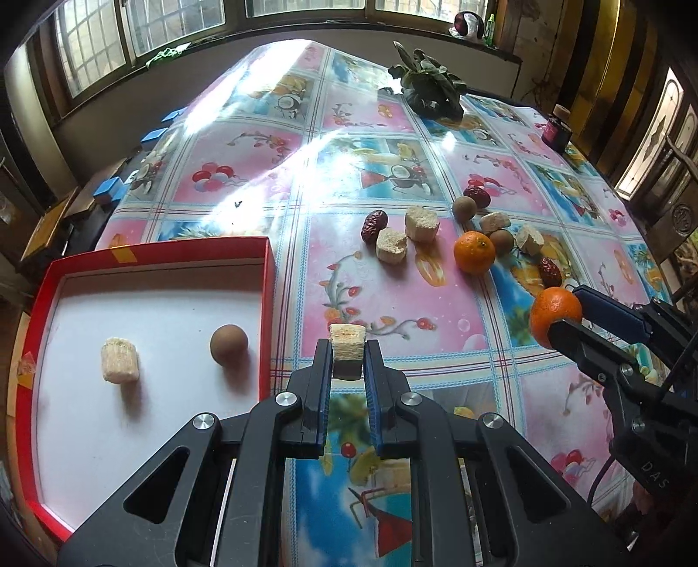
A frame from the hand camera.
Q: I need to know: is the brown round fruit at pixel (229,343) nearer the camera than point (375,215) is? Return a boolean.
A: True
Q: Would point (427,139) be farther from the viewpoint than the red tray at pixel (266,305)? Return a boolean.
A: True
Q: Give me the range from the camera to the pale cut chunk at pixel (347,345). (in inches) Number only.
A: 4.4
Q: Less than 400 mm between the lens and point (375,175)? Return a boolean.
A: True
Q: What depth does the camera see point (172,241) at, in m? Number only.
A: 0.168
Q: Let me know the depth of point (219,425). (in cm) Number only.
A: 6.7
